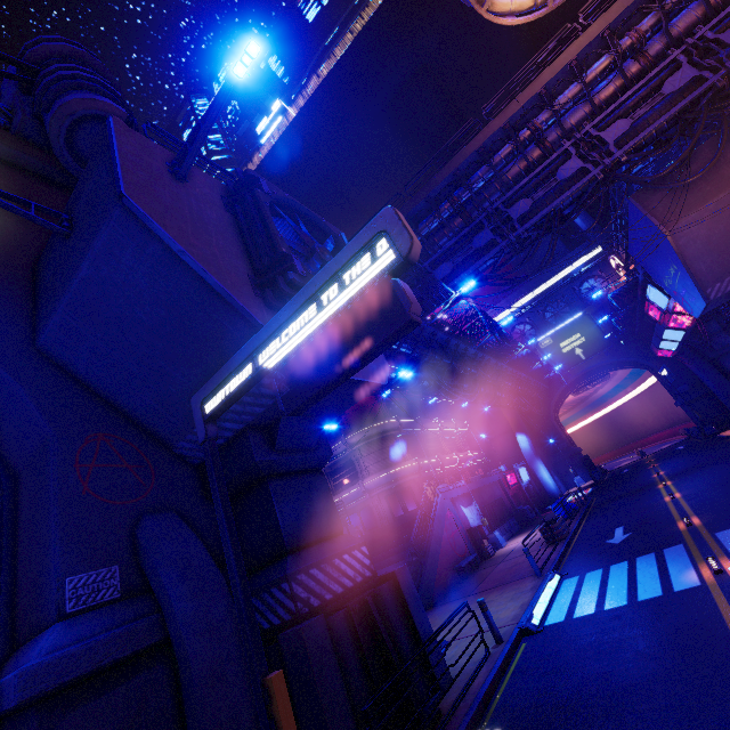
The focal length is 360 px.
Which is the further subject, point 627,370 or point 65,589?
point 627,370

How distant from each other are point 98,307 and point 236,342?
3.21m

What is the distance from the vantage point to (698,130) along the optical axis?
15.8 m

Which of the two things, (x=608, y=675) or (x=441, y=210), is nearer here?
(x=608, y=675)

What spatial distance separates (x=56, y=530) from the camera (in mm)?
7348

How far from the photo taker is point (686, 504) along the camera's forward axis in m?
15.8

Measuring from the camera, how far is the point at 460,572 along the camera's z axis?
20266 mm

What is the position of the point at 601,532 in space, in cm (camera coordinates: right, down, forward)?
(1150, 812, 1773)

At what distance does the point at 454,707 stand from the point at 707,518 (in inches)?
455

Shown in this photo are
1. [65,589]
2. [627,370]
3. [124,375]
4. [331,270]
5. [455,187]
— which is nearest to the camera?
[331,270]

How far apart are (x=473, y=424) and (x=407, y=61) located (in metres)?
60.6

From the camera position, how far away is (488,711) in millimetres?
7371

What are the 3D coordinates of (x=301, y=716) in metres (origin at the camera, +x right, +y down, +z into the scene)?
(-1.13, 6.30, 6.54)

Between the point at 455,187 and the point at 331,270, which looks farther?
the point at 455,187

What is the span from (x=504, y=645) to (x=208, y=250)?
12147 millimetres

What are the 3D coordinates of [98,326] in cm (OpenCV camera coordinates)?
(-613, -88, 841)

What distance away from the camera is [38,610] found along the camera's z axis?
7.22m

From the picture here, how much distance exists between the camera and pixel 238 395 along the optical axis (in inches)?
263

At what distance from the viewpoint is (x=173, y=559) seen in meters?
7.70

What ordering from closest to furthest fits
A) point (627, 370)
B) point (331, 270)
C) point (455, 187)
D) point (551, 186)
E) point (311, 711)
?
point (331, 270) → point (311, 711) → point (551, 186) → point (455, 187) → point (627, 370)

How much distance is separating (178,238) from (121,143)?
258cm

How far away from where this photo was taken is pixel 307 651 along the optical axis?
21.9 feet

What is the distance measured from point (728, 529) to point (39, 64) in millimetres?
27752
